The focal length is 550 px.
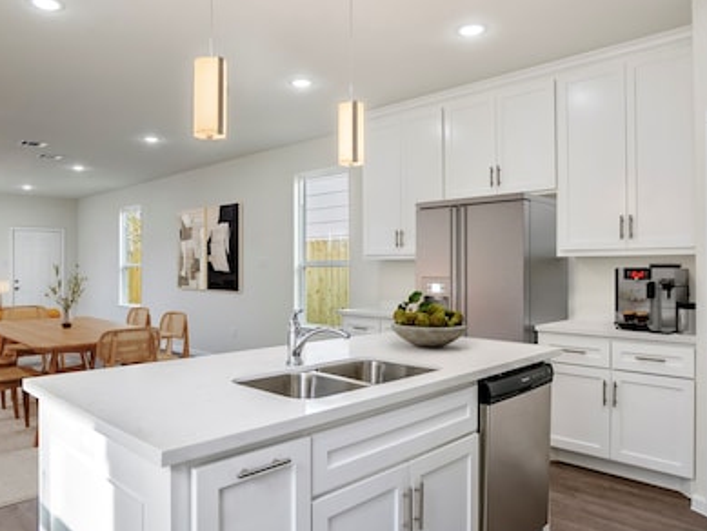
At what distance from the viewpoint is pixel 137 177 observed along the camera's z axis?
8.16m

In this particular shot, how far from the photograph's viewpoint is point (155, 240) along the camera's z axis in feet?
27.7

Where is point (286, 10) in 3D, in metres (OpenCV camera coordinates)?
(-0.37, -1.37, 2.96)

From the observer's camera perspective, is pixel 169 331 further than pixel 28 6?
Yes

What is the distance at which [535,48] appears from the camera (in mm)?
3535

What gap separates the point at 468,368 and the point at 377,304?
3114 millimetres

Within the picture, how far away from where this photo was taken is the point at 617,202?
3.53 m

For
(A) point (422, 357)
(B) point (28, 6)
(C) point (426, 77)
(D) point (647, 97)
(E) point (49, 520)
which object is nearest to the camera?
(E) point (49, 520)

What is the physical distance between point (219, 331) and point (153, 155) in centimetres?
236

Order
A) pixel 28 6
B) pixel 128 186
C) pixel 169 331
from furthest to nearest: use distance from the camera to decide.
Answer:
pixel 128 186 > pixel 169 331 > pixel 28 6

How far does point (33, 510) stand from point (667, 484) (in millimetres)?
3481

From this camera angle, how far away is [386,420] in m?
1.69

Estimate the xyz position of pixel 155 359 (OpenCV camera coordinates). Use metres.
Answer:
(-1.53, 0.72, 4.19)

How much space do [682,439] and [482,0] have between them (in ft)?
8.50

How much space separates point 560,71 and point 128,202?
24.4 feet

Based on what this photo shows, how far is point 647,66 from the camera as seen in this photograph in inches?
134

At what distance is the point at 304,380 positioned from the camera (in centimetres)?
205

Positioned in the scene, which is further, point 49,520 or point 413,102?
point 413,102

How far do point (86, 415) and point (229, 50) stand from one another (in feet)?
8.93

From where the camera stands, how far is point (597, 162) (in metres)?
3.60

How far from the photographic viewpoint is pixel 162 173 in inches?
310

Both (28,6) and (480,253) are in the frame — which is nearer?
(28,6)

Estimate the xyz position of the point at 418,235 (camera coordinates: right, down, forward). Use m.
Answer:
(0.48, -0.22, 4.17)
